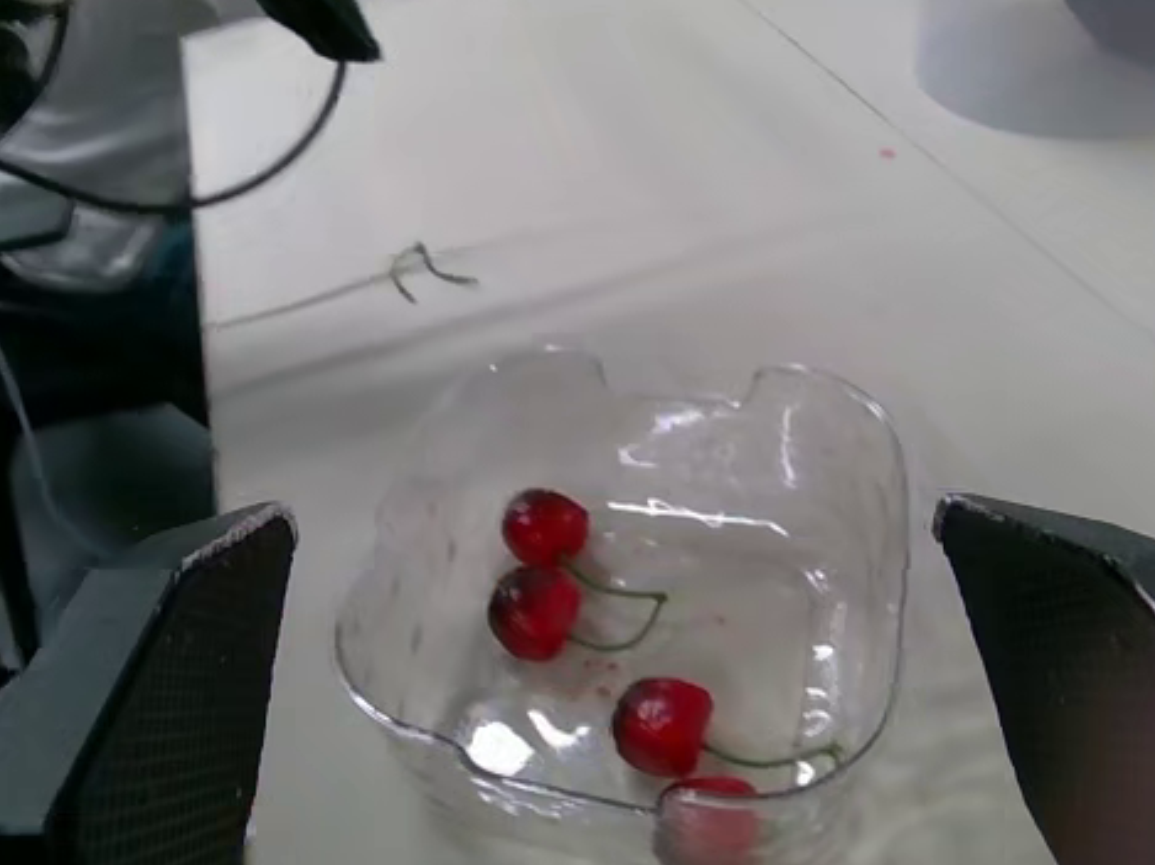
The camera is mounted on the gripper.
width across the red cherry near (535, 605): 1.2 inches
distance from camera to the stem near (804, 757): 11.8 inches
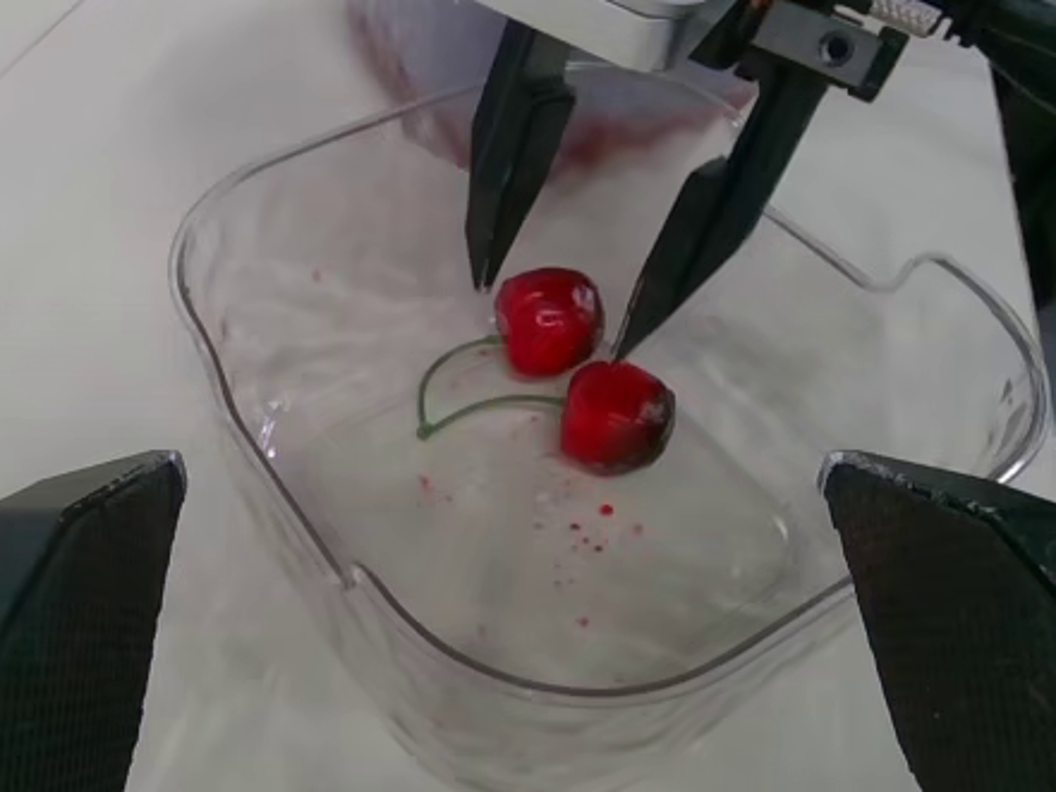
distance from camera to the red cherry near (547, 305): 10.8 inches
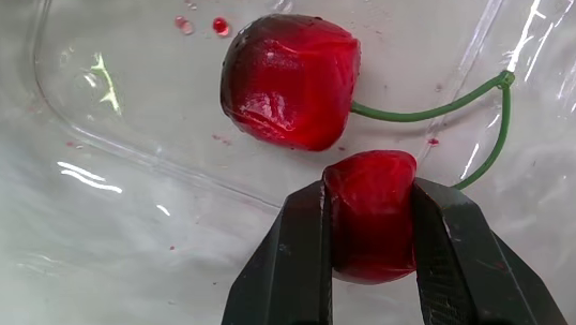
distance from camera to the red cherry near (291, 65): 3.5 inches
